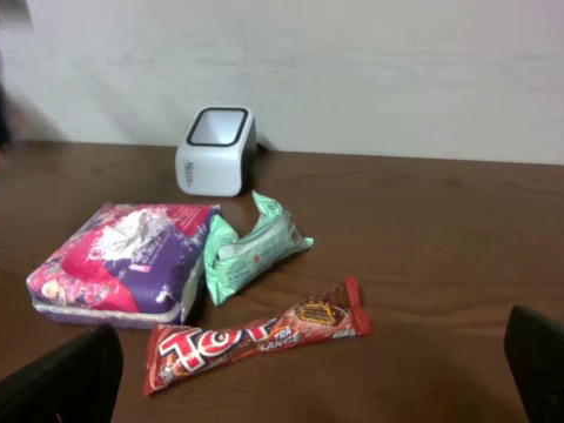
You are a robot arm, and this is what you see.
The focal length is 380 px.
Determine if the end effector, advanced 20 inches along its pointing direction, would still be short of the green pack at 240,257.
No.
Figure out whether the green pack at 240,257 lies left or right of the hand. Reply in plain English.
Relative to the end effector, the green pack at 240,257 falls on the left.
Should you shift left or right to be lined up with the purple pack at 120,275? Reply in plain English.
In this image, the purple pack at 120,275 sits on the gripper's left.
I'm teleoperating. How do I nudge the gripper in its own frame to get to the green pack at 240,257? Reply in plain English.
In the gripper frame, the offset from the fingertips to the green pack at 240,257 is 2.2 inches to the left, 4.0 inches down and 8.2 inches forward.
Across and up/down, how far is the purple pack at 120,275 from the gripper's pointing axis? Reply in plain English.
The alignment correction needed for the purple pack at 120,275 in the gripper frame is 5.5 inches to the left and 3.7 inches down.
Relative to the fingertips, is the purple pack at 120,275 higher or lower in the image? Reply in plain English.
The purple pack at 120,275 is higher in the image.
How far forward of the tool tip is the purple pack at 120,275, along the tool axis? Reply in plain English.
Only counting the approach direction, the purple pack at 120,275 is forward of the fingertip plane by 6.6 inches.
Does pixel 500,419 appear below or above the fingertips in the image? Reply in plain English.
Pixel 500,419 appears below the fingertips in the image.
